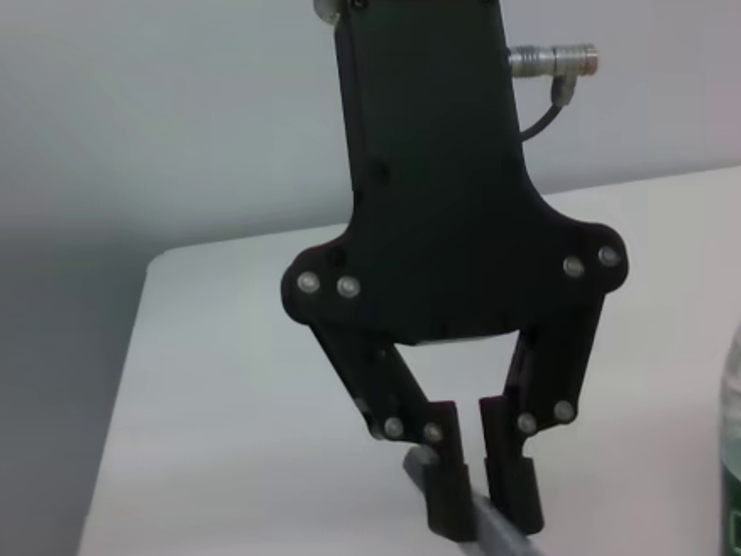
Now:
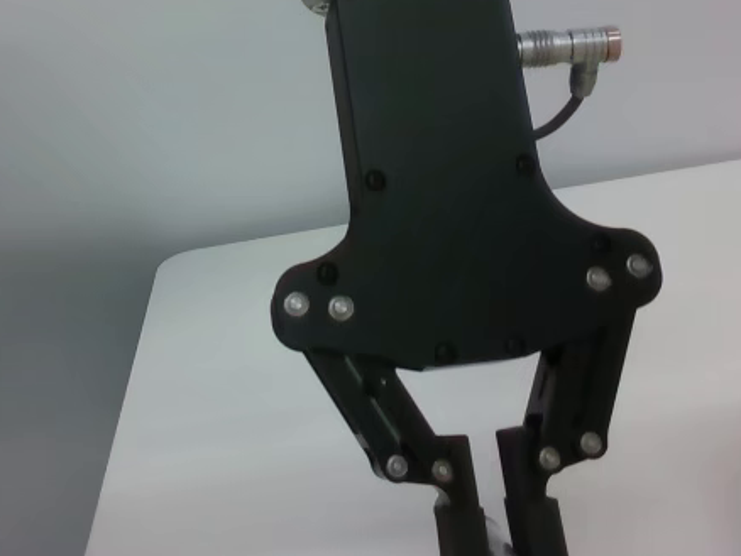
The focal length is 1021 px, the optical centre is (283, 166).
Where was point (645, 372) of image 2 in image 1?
[618, 370]
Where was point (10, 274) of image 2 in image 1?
[4, 268]
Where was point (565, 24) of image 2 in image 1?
[548, 35]
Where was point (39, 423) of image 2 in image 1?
[28, 414]
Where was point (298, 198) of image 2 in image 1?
[287, 198]
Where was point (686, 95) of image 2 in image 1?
[661, 106]
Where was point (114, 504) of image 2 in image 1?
[111, 489]
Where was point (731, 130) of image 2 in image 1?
[704, 141]
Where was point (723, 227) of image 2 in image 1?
[694, 233]
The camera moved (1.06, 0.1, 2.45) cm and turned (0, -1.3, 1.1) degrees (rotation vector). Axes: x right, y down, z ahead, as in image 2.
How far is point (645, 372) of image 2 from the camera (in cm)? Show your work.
In image 1: (618, 370)
Lens distortion: small
With the camera's turn undone = (618, 370) rotated by (0, 1.3, -1.1) degrees = (648, 365)
Shift in y = 365 - 372 = -7 px, too small to triangulate
Estimated depth ≈ 57.1 cm
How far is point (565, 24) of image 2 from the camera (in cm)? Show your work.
In image 1: (548, 35)
Lens distortion: small
With the camera's turn undone = (548, 35) rotated by (0, 1.3, -1.1) degrees = (570, 29)
Shift in x = 570 - 565 = 5 px, too small to triangulate
Estimated depth ≈ 79.4 cm
